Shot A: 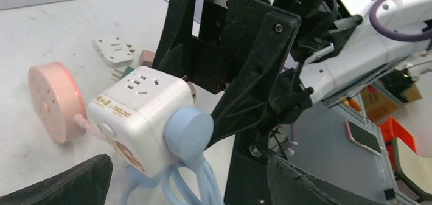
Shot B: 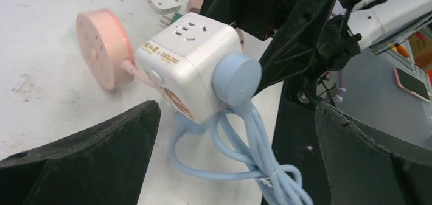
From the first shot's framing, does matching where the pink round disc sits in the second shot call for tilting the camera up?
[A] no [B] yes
[A]

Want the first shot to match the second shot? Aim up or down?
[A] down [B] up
[A]

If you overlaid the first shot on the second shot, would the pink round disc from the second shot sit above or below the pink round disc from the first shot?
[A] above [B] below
[A]

